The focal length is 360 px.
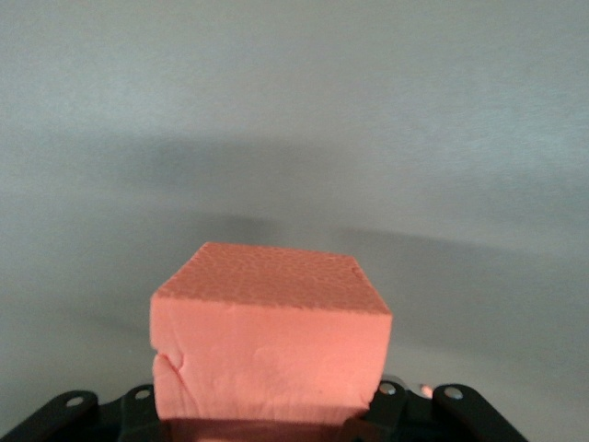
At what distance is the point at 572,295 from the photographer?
0.708ft

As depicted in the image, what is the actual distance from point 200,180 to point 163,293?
15.4 centimetres

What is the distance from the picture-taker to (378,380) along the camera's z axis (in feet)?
0.32

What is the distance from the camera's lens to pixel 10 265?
27.2 centimetres

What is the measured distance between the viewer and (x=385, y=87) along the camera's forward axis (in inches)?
8.14

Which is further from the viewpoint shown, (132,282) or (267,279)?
(132,282)

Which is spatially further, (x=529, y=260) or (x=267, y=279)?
(x=529, y=260)

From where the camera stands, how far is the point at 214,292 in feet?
0.32

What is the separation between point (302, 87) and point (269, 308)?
16.1 centimetres

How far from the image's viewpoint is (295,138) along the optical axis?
220mm

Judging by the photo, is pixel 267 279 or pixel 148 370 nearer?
pixel 267 279

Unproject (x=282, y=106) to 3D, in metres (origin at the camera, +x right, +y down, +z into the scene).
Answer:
(-0.009, -0.071, 0.217)

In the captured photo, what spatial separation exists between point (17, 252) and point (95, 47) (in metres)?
0.17

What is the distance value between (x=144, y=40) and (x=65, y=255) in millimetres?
164

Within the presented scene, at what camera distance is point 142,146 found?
23.5 cm

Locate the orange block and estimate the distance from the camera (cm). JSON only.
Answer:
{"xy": [269, 345], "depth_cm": 9.1}

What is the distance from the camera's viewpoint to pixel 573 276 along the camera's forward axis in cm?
21.3

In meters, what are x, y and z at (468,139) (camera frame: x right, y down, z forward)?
(0.100, -0.048, 0.206)
